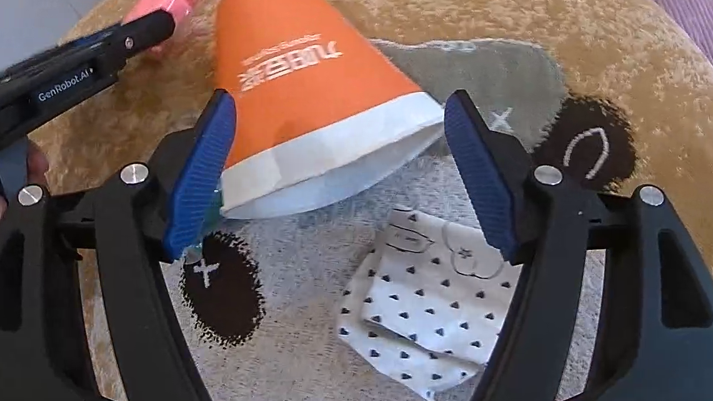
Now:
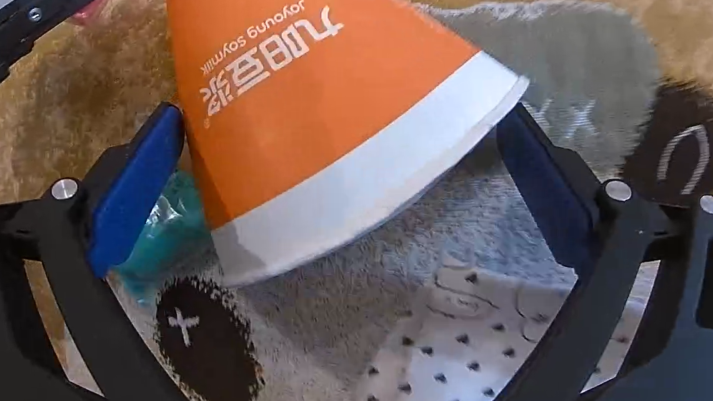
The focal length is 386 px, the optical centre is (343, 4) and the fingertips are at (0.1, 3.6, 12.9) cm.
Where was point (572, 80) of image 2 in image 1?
[495, 94]
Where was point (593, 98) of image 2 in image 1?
[511, 106]
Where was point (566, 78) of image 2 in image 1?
[491, 92]
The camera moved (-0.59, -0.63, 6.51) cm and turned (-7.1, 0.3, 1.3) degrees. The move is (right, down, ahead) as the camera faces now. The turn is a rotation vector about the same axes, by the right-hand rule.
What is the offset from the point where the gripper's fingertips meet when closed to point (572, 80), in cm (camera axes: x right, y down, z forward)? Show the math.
Match in image 1: (495, 94)
Lens distortion: too large to triangulate
Depth ≈ 11.7 cm
Right of the camera ≈ 8.0 cm
Down from the camera ≈ 2.7 cm
From the fingertips = (right, down, depth) - fingertips = (8.0, 2.7, 11.7) - (0.1, 3.6, 12.9) = (7.9, -0.9, -1.2) cm
Would closing now pinch that exact spot? no
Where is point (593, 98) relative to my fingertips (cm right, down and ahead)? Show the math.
Match in image 1: (511, 106)
Lens distortion: too large to triangulate
Depth ≈ 11.1 cm
Right of the camera ≈ 8.7 cm
Down from the camera ≈ 3.3 cm
From the fingertips = (right, down, depth) - fingertips = (8.7, 3.3, 11.1) - (0.1, 3.6, 12.9) = (8.6, -0.3, -1.8) cm
Would closing now pinch that exact spot? no
